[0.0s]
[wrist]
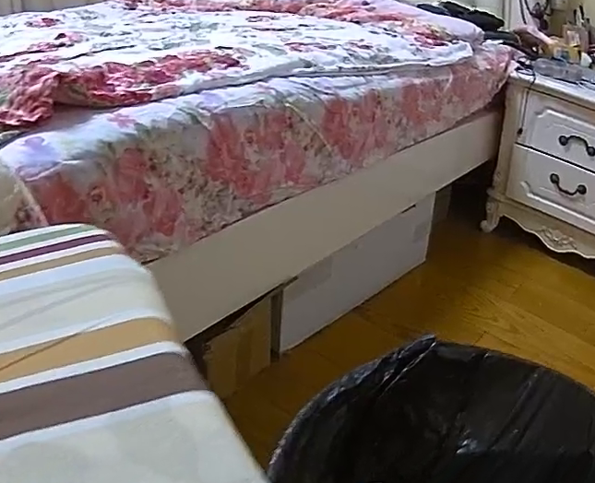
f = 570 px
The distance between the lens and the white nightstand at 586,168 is 157.4 cm.
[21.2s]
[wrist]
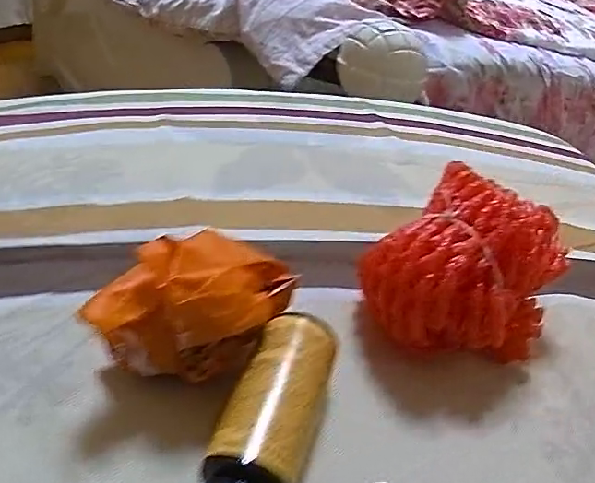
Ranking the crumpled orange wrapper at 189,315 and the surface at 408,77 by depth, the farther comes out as the surface at 408,77.
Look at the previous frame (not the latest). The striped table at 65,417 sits 21.2 cm from the camera.
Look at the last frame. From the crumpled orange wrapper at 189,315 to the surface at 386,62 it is 45.8 cm.
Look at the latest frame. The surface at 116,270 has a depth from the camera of 19.7 cm.
